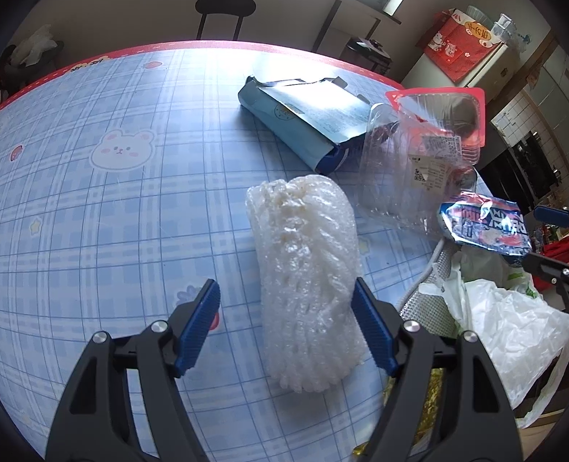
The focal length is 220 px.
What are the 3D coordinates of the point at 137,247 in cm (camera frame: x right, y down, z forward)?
(-9.8, 1.2, 12.4)

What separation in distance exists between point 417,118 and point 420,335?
0.247 m

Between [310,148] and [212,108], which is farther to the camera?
[212,108]

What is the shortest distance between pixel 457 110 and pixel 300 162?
0.656 ft

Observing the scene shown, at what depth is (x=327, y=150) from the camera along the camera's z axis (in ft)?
0.531

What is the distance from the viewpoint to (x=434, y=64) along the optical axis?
947mm

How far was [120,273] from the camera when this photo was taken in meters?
0.114

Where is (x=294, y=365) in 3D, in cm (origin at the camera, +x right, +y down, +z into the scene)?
(0.5, 6.9, 9.9)

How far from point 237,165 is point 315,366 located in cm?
15.3

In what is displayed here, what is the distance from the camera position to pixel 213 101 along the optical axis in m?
0.197

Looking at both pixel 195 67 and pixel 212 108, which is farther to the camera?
pixel 195 67

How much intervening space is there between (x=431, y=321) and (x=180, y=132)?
0.901 feet

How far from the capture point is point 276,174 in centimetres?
18.1

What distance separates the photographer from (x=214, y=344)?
0.386ft

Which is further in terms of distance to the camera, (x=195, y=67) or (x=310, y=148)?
(x=195, y=67)

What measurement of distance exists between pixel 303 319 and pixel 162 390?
7.4 cm

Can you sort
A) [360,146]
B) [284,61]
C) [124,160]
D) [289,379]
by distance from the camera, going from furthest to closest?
[284,61]
[360,146]
[124,160]
[289,379]

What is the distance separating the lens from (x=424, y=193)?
0.203m

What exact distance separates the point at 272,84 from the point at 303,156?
0.335 feet

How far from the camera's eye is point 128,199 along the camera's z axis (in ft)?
0.438

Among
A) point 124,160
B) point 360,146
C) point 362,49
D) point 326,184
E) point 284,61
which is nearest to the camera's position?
point 326,184

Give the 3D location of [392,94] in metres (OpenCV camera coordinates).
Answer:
(0.129, -0.162, 0.206)

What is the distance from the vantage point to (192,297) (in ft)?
0.411
